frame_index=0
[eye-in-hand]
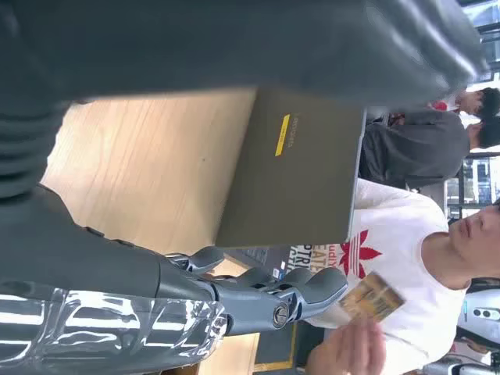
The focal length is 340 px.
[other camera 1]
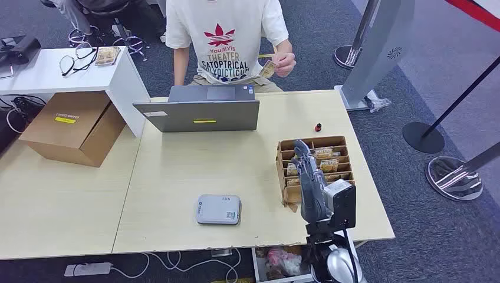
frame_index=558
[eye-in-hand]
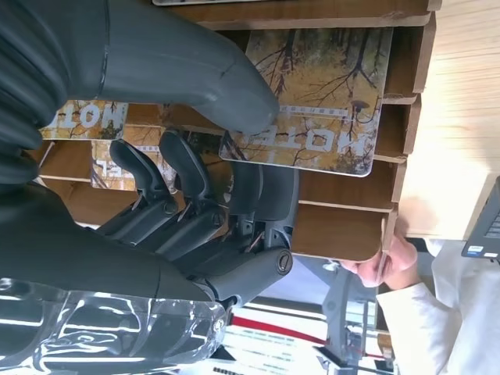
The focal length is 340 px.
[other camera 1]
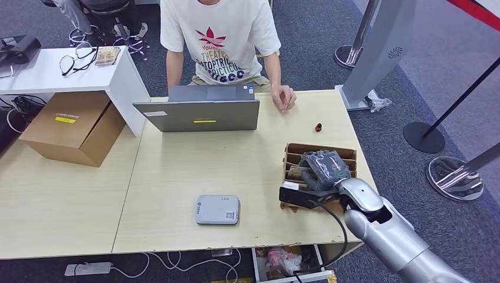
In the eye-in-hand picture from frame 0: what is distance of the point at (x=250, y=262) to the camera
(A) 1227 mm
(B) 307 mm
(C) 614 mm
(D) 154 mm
C
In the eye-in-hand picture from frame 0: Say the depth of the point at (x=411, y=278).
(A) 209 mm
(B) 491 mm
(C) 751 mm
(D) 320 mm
C
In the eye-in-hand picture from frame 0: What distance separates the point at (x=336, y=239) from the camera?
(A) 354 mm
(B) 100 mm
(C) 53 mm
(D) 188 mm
A
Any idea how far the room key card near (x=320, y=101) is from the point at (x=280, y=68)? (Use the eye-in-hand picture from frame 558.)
22 mm
